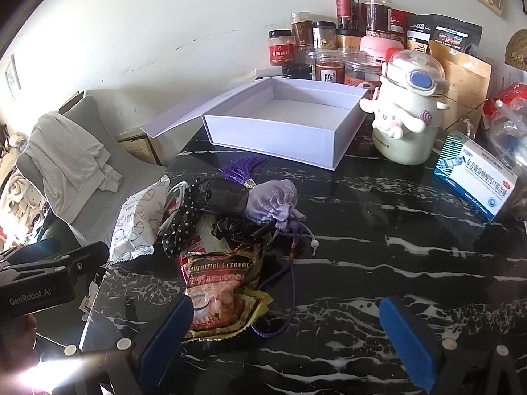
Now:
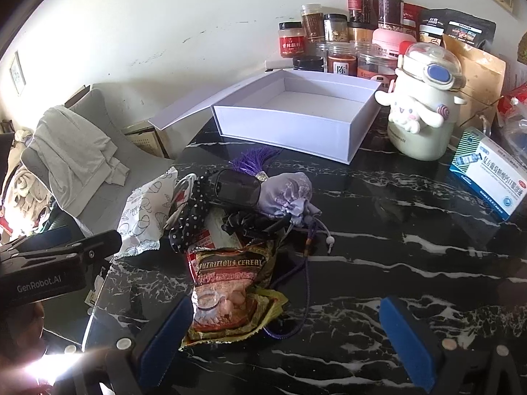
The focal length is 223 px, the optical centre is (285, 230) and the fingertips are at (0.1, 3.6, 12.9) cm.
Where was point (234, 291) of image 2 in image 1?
[222, 291]
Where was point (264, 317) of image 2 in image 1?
[251, 316]
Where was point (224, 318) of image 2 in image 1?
[214, 317]
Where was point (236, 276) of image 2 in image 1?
[225, 277]
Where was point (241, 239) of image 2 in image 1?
[230, 244]
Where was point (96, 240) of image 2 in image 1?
[84, 252]
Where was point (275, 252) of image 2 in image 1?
[262, 255]
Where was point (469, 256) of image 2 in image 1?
[452, 256]
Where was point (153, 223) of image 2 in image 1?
[147, 229]
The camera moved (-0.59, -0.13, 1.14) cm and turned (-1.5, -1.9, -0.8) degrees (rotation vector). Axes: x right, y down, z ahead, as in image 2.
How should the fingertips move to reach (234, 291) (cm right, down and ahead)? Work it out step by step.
In image 1: (222, 291)
Lens distortion: small
Corrected for the turn = (222, 291) rotated by (1.5, 1.9, 0.8) degrees = (230, 283)
Parallax in y = 283 − 291 = -8 px, too small to triangulate
Depth by eye ≈ 14.3 cm
Right of the camera ≈ -3.5 cm
Down from the camera ≈ 4.1 cm
Offset = (right, down, depth) − fingertips = (-3.5, 4.1, 14.3) − (0.1, 3.6, 12.9) = (-3.6, 0.5, 1.4) cm
Between the fingers? maybe
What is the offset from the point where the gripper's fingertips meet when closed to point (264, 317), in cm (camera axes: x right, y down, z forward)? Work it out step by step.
In image 1: (251, 316)
Lens distortion: small
Corrected for the turn = (251, 316) rotated by (1.5, 1.9, 0.8) degrees = (258, 309)
Parallax in y = 309 − 317 = -8 px, too small to triangulate
Depth by eye ≈ 14.0 cm
Right of the camera ≈ -1.4 cm
Down from the camera ≈ 5.8 cm
Offset = (right, down, depth) − fingertips = (-1.4, 5.8, 14.0) − (0.1, 3.6, 12.9) = (-1.5, 2.2, 1.1) cm
Between the fingers? no
